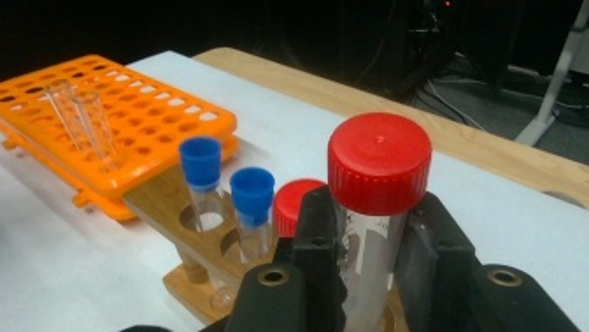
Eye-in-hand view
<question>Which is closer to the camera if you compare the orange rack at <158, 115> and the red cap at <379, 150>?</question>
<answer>The red cap.</answer>
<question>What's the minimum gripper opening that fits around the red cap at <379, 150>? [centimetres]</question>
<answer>Roughly 1.9 centimetres.</answer>
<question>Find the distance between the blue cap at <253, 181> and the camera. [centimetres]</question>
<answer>Roughly 14.0 centimetres.</answer>
